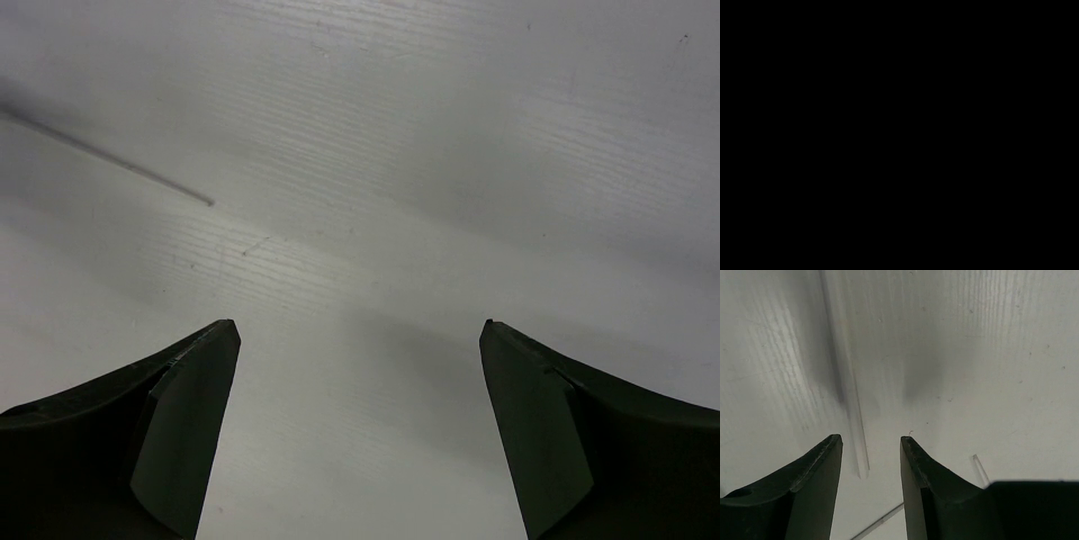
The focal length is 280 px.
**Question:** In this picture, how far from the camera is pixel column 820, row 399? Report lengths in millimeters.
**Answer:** 158

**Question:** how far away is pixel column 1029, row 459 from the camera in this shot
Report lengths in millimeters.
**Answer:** 220

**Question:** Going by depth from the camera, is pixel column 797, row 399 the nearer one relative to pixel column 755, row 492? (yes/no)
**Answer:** No

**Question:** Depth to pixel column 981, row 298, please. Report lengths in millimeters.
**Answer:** 139

